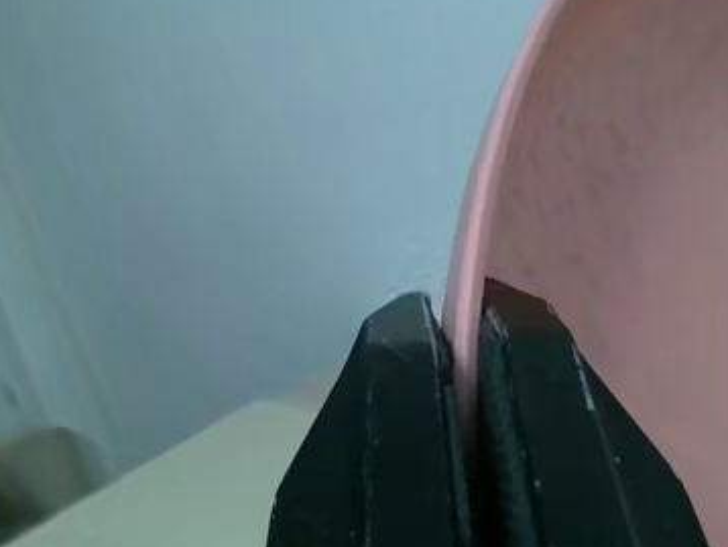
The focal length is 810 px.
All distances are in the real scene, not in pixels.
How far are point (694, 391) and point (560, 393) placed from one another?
0.068m

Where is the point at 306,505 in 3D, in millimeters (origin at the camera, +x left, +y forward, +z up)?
(5, 64, -19)

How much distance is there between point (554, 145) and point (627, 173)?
19 mm

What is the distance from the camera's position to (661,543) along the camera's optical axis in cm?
6.1

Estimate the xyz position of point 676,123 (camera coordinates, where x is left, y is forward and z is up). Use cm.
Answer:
(-5.3, 13.4, 2.5)

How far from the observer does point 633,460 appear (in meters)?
0.066

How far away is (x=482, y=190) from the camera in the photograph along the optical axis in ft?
0.287

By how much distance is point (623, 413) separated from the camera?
0.229ft

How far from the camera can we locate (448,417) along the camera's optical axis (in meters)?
0.068

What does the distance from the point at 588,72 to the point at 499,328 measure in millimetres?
59

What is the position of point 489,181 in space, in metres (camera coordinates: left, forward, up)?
(-0.014, 0.088, 0.010)

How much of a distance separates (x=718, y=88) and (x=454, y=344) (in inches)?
3.53

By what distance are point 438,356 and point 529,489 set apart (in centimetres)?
1.5

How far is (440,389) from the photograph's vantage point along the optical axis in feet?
0.230

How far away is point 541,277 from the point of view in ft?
0.362

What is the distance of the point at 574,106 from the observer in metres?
0.118

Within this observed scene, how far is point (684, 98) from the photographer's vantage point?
135 mm
